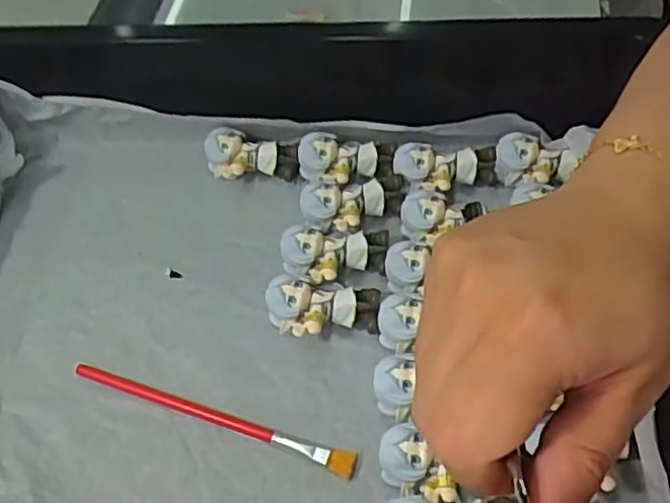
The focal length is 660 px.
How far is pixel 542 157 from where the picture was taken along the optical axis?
40.1 cm

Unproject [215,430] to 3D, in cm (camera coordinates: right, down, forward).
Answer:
(-6.3, 9.4, 34.9)

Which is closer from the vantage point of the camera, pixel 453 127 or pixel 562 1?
pixel 453 127

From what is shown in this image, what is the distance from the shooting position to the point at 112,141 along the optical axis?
45.4cm

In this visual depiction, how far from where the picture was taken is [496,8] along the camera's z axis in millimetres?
583

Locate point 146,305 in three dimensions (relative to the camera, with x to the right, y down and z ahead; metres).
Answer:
(-0.112, 0.032, 0.394)

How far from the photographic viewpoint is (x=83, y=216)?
0.429 m

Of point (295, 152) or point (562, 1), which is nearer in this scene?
point (295, 152)

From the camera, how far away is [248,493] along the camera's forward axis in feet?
1.086

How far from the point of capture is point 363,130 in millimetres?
424

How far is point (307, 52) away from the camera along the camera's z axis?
0.393 metres

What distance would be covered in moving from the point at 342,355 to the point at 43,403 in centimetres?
16.8

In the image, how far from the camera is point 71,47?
1.332 feet

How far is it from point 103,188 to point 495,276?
1.104 ft

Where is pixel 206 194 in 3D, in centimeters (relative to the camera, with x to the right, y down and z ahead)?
(-8.6, -3.8, 44.1)

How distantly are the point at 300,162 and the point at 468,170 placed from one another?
10.6 centimetres

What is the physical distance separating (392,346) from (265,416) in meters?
0.078

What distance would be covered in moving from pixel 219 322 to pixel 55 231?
13.2 centimetres

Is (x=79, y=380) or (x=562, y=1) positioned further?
(x=562, y=1)

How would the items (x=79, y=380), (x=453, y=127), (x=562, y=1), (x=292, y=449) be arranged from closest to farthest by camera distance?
(x=292, y=449) < (x=79, y=380) < (x=453, y=127) < (x=562, y=1)

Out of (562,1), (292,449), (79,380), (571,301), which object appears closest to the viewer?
(571,301)

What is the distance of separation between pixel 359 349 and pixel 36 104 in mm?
271

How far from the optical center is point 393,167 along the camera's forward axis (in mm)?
417
